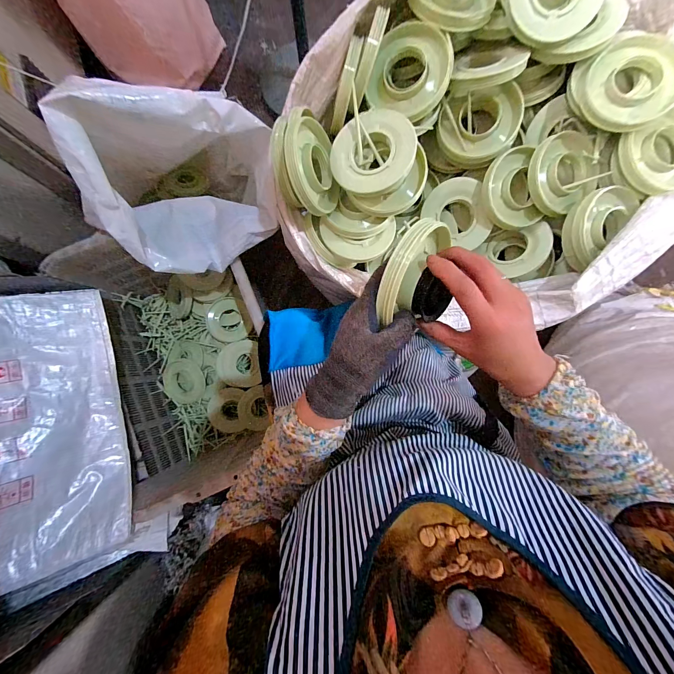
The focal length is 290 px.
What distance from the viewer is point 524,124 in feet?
1.715

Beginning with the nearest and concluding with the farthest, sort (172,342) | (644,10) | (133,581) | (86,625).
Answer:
1. (644,10)
2. (86,625)
3. (133,581)
4. (172,342)

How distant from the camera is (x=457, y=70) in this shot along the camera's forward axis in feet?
1.561

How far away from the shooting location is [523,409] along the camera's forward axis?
0.298 metres

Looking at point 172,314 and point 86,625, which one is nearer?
point 86,625

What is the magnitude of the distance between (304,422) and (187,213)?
0.617 metres

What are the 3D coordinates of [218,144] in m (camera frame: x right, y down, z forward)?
(-0.366, -0.594, 0.884)

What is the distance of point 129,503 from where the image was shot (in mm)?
595

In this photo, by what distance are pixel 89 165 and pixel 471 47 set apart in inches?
26.41

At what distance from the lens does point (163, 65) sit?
2.863 feet

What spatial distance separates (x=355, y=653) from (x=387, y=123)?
1.881ft

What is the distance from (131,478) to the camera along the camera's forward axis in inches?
24.74

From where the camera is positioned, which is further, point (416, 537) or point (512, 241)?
point (512, 241)

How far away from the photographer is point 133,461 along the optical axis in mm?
654

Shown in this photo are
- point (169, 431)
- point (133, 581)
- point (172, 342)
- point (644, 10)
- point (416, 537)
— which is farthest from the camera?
point (172, 342)

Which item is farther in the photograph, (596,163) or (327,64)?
(596,163)

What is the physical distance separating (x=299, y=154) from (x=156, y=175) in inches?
25.81

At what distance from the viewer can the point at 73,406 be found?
625mm

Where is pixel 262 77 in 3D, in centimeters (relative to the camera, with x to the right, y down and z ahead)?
(-27.3, -94.9, 104.6)

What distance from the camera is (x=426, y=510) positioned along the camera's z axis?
0.241 meters

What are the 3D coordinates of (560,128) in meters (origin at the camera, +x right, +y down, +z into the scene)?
(0.398, -0.372, 0.510)

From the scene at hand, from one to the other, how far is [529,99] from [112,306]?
107.6cm

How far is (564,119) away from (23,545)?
4.064 ft
